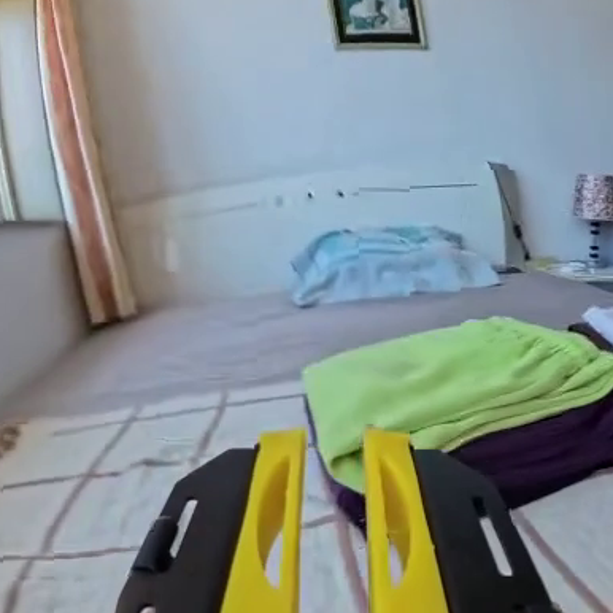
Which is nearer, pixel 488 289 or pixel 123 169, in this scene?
pixel 488 289

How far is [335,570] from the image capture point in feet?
1.246

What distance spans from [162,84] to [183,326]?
136.2 centimetres

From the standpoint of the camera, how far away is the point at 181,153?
226.9 cm

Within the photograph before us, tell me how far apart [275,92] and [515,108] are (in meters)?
1.326

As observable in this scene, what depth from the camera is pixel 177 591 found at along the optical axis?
0.067 metres

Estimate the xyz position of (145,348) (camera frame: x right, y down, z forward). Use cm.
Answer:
(-55.0, 12.4, 147.0)

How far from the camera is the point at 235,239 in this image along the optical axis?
230.9 cm

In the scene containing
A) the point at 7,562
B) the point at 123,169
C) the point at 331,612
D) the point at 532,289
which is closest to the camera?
the point at 331,612

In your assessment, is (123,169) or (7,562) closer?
(7,562)

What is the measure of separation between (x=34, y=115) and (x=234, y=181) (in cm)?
104.8

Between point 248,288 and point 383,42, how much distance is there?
1530 mm

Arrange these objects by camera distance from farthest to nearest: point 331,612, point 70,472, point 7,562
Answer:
point 70,472, point 7,562, point 331,612

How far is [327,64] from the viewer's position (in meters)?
2.262

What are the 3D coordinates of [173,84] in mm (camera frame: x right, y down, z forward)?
(-672, -1190, 2206)

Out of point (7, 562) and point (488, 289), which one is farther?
point (488, 289)

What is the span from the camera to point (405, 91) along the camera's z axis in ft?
7.590

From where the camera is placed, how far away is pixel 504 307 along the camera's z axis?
1471 millimetres

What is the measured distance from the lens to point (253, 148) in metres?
2.305

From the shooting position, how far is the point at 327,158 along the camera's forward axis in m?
2.342

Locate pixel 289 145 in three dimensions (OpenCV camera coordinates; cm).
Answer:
(-8.7, -84.9, 231.8)

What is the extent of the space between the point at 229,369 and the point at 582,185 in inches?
93.16

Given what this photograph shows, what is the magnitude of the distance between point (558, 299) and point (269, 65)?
179.3cm
